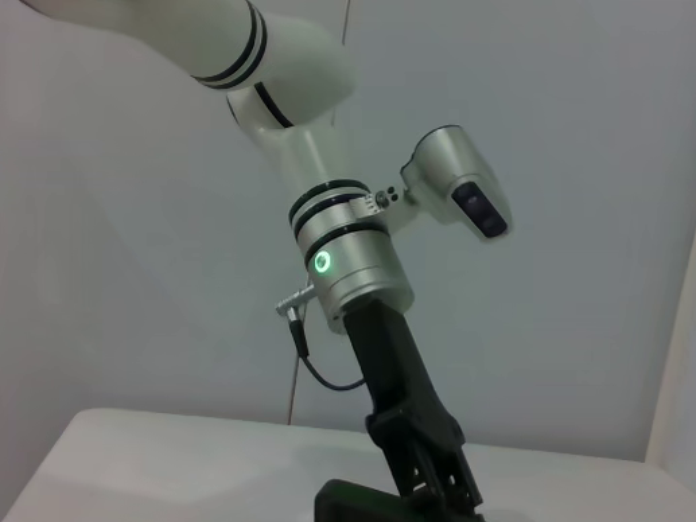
Say the depth of pixel 360,400. -> 789 millimeters
How much distance separates the camera from pixel 654,248? -> 798 millimeters
Could you estimate how far pixel 323,394 is from the camera? -> 783 millimeters
Tell me the distance from the viewpoint to pixel 116,440. -> 666 millimeters
How far is pixel 434,11 from me, looking through this camera? -> 729 millimeters
Let me know the depth of pixel 139,154. -> 731 millimeters
Pixel 187,183: less than 570 millimeters from camera? Answer yes or no. -> no
